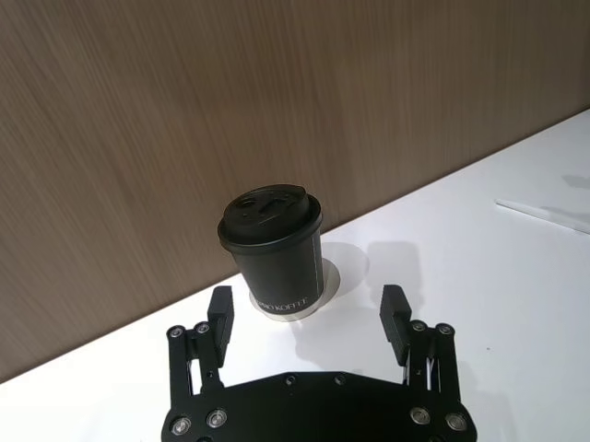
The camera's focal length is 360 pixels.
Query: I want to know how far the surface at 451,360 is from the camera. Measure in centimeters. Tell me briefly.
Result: The surface at 451,360 sits 14.1 centimeters from the camera.
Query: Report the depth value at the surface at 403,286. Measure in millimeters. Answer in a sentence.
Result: From the viewpoint of this photo, the surface at 403,286 is 334 millimeters away.
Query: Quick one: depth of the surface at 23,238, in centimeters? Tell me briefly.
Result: The depth of the surface at 23,238 is 30.3 centimeters.
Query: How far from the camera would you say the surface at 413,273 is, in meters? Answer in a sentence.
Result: The distance between the lens and the surface at 413,273 is 0.347 meters.
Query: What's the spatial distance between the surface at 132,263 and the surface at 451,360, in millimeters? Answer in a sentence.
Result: In the real scene, the surface at 132,263 and the surface at 451,360 are separated by 306 millimeters, point to point.
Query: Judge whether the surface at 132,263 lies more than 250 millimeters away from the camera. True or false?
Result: True.
